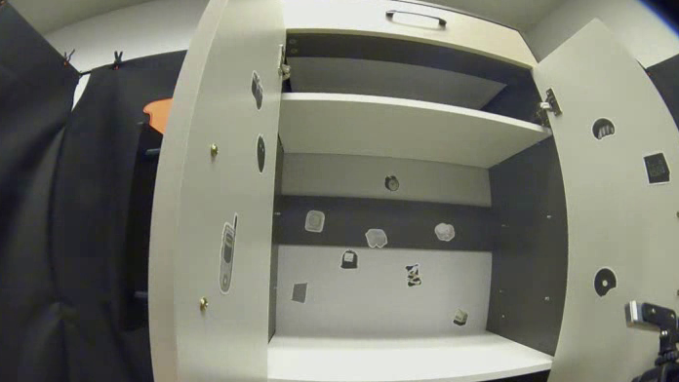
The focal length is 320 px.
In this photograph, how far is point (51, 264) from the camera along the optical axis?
22.92 inches

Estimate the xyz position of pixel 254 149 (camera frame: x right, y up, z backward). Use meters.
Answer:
(-0.078, 0.046, -0.282)

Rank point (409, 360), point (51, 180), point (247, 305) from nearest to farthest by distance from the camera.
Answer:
point (247, 305)
point (409, 360)
point (51, 180)

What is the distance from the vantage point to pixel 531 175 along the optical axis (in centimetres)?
55.7

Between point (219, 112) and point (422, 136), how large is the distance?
0.50 meters

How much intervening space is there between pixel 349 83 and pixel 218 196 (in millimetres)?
613

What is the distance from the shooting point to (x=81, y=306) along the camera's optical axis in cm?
62.8

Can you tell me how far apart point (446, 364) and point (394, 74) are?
0.66 meters

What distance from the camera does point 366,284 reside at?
65.8cm

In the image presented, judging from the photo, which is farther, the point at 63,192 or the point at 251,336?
the point at 63,192

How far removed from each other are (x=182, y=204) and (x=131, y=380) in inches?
41.03

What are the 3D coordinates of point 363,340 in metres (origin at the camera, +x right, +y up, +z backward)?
(0.057, -0.338, -0.562)

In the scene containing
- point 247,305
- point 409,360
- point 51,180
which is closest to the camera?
point 247,305

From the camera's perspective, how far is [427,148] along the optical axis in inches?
26.37

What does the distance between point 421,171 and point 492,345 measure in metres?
0.46

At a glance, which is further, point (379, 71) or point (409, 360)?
point (379, 71)

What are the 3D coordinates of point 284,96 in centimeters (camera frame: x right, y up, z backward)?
(-8.6, 18.4, -50.2)

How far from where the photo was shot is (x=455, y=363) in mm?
391

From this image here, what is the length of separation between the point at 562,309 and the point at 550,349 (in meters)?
0.08

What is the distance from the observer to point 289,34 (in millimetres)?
524

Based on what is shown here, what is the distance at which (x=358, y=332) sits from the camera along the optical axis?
0.63 meters

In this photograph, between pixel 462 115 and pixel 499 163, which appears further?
pixel 499 163

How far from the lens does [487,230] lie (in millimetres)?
710
